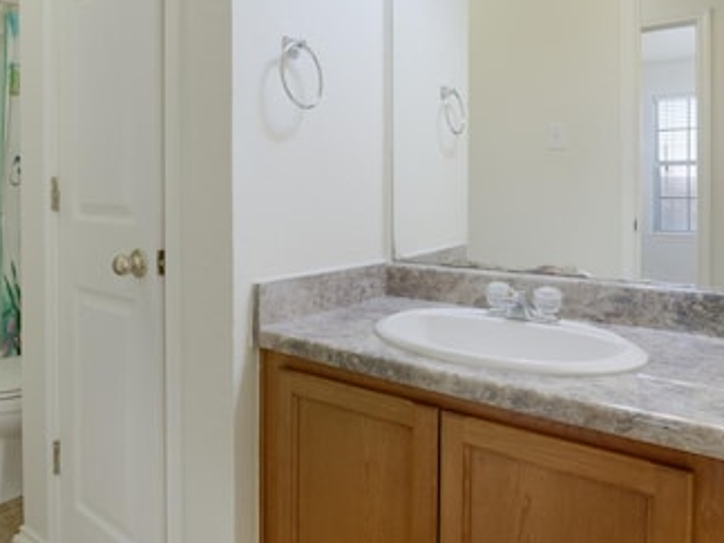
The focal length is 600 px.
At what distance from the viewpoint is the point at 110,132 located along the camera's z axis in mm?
1429

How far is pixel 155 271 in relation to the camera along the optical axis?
136 centimetres

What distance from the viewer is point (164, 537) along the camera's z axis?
1455mm

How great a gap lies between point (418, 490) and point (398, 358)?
230mm

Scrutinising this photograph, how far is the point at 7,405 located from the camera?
6.45 feet

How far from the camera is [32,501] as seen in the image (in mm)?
1817

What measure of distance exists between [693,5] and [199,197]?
3.88ft

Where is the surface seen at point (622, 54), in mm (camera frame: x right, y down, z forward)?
(618, -539, 1539)

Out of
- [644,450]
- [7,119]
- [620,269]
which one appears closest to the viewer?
[644,450]

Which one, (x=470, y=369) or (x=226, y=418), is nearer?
(x=470, y=369)

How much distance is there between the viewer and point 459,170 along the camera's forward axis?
5.71 ft

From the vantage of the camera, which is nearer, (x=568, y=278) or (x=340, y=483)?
(x=340, y=483)

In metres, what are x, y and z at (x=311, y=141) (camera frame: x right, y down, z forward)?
(-0.13, -0.32, 1.42)

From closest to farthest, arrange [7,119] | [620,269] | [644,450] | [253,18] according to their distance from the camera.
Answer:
[644,450], [253,18], [620,269], [7,119]

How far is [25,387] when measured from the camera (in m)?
1.77

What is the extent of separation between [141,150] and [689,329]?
1247 mm

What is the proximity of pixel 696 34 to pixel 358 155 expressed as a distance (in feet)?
2.62

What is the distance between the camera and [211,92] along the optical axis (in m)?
1.21

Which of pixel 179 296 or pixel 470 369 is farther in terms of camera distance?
pixel 179 296

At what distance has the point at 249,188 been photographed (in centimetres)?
125

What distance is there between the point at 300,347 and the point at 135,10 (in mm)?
893

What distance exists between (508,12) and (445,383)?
1092 mm

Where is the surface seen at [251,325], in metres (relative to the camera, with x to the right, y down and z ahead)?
(-0.25, 0.11, 1.31)
